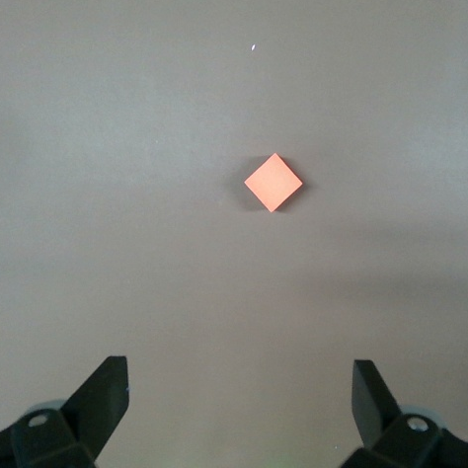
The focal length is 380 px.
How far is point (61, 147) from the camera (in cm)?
60.9
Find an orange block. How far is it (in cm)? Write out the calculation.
Location: (273, 182)
Edge pixels: (257, 196), (289, 168)
Size in the image = √((289 - 257)² + (196 - 168)²) = 43 px
Real size ≈ 6.1 cm
Distance = focal length · real size / size in the image = 380 · 6.1 / 43 = 53.9 cm
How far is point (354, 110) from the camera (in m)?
0.59
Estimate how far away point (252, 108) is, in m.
0.59
